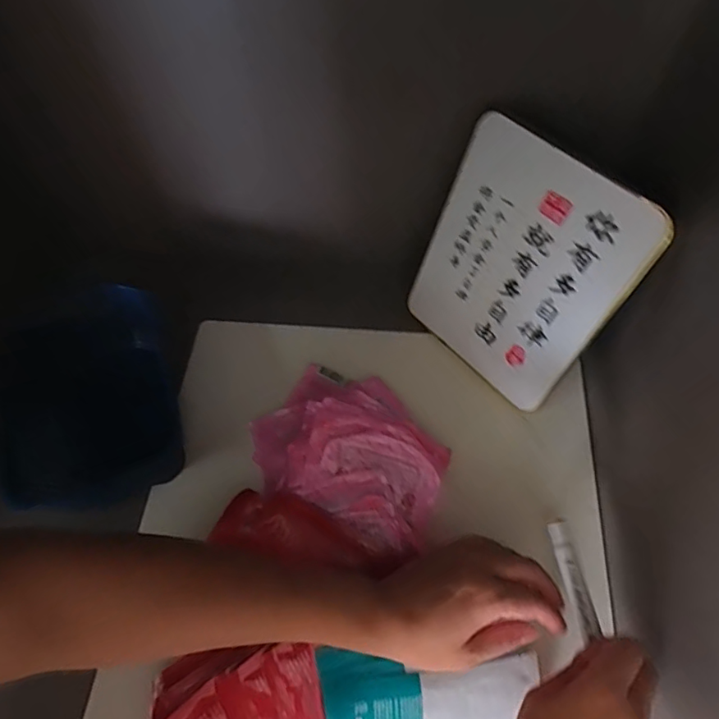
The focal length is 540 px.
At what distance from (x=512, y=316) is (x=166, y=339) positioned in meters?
0.395

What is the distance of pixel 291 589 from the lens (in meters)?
0.369

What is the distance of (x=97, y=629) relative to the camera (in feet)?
1.031

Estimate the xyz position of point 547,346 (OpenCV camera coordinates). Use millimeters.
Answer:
(183, -12, 520)

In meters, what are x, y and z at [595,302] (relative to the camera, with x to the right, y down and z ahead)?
(0.205, -0.049, 0.464)

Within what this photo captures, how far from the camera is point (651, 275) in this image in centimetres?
42.5

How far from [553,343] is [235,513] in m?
0.337

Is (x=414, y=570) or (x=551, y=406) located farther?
(x=551, y=406)

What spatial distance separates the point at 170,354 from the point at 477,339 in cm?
36.4

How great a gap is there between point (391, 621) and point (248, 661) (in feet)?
0.430

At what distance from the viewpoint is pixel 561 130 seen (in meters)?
0.513

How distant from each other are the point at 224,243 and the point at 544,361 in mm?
423

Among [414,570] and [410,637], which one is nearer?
[410,637]

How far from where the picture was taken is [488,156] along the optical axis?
0.483 meters

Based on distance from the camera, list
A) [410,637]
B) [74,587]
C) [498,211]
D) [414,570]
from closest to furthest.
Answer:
[74,587]
[410,637]
[414,570]
[498,211]

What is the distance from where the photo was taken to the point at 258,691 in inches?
16.46

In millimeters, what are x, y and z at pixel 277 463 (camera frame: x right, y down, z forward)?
(-82, 104, 535)

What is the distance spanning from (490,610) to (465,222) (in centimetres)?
34.8

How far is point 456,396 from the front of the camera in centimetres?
61.9

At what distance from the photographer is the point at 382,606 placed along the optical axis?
37.6cm

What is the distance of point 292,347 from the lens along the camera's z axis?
637mm

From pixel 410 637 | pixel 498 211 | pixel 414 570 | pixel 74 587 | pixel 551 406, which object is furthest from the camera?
pixel 551 406
